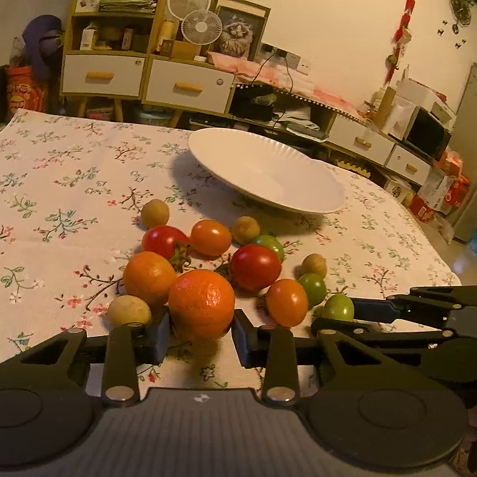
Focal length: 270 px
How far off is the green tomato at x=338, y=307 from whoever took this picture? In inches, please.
Approx. 7 in.
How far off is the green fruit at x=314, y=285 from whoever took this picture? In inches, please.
Approx. 8 in.
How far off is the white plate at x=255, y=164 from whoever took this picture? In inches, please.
Approx. 15 in.
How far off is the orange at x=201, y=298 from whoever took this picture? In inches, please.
Approx. 5 in.
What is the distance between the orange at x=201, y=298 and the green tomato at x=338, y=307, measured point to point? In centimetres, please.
Approx. 12 cm.
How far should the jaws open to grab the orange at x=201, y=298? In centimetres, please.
Approx. 3 cm.
